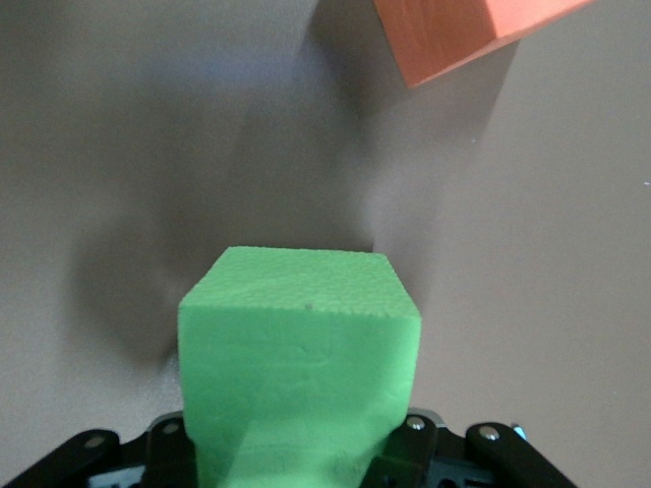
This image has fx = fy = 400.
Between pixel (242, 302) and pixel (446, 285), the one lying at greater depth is pixel (446, 285).
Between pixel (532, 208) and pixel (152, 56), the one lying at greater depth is pixel (532, 208).
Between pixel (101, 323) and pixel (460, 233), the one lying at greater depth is pixel (460, 233).
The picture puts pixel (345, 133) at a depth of 15.8 cm.
